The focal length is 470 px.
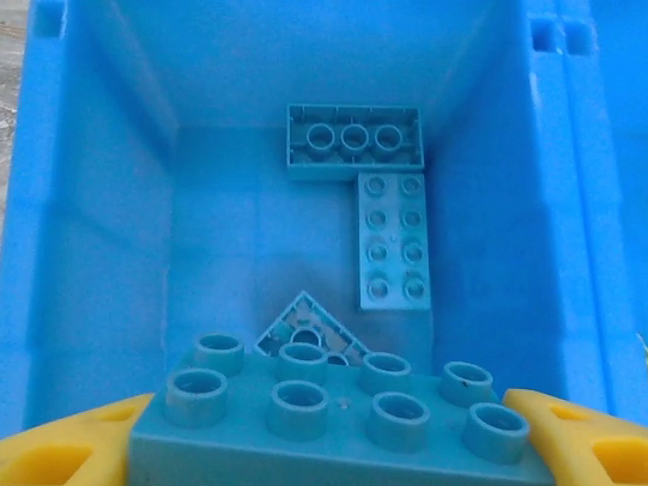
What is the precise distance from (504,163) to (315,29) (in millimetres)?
82

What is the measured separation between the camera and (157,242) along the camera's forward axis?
20.6 cm

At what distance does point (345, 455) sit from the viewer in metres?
0.064

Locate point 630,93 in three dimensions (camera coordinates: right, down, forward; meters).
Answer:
(0.140, -0.068, 0.212)

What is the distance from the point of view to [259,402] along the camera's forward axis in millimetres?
75

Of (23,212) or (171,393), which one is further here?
(23,212)

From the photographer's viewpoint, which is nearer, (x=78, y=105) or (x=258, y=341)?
(x=78, y=105)

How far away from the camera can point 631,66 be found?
0.191 metres

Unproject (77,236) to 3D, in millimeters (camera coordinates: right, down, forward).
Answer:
(-71, -2, 135)

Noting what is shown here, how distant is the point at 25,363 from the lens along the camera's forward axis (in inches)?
4.33

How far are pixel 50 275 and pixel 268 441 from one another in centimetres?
8.7

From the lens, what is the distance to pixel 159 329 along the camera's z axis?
0.693 feet

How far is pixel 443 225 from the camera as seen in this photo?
0.206 m

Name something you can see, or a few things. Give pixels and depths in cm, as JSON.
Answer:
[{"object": "studs-up brick", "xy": [394, 242], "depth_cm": 21.3}, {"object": "light blue brick", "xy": [335, 462], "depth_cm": 6.3}, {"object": "upturned brick", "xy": [353, 140], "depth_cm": 22.5}]

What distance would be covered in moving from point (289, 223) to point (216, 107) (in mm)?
64

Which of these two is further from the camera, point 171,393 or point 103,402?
point 103,402

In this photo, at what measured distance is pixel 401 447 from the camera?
0.066m
